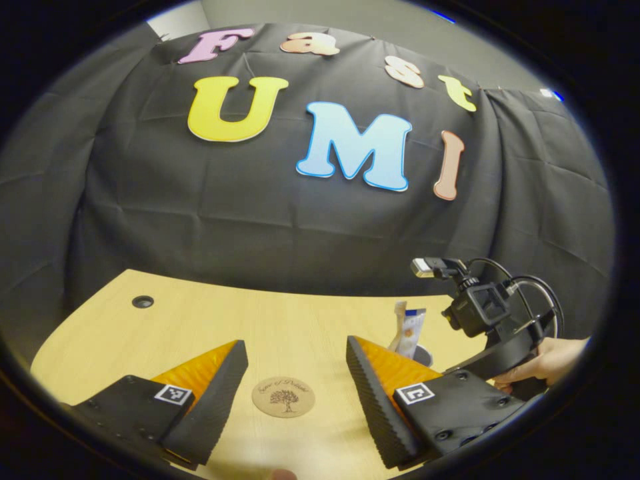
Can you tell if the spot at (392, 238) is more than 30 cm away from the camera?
yes

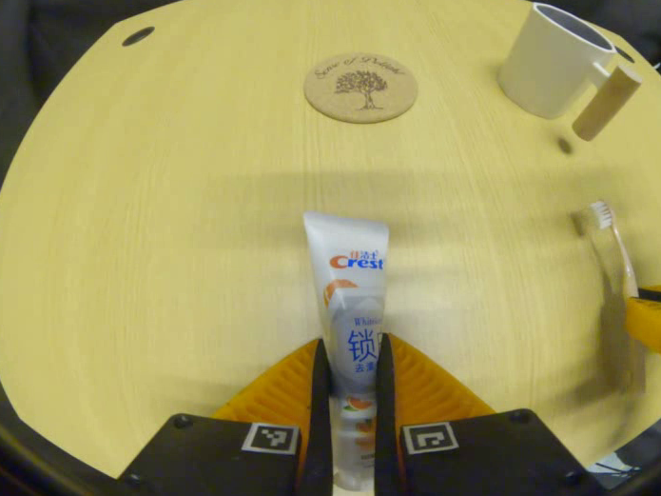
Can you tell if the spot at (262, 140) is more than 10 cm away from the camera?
yes

